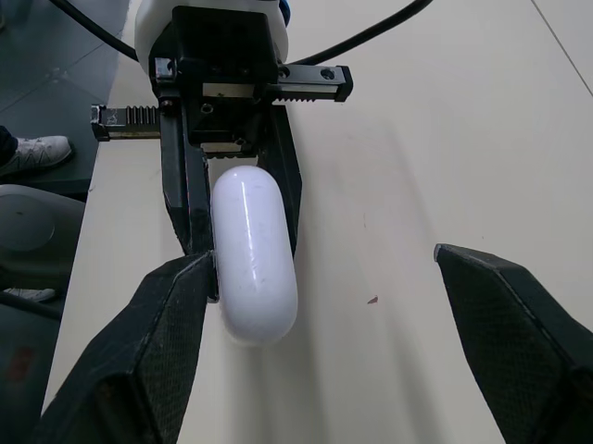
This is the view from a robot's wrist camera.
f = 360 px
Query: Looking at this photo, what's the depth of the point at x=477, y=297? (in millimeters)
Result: 83 millimeters
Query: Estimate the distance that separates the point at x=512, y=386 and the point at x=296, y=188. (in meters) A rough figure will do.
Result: 0.09 meters
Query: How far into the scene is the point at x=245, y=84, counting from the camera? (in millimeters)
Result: 130 millimeters
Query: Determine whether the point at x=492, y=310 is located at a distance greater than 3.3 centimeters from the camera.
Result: Yes
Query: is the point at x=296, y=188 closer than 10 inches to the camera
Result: Yes
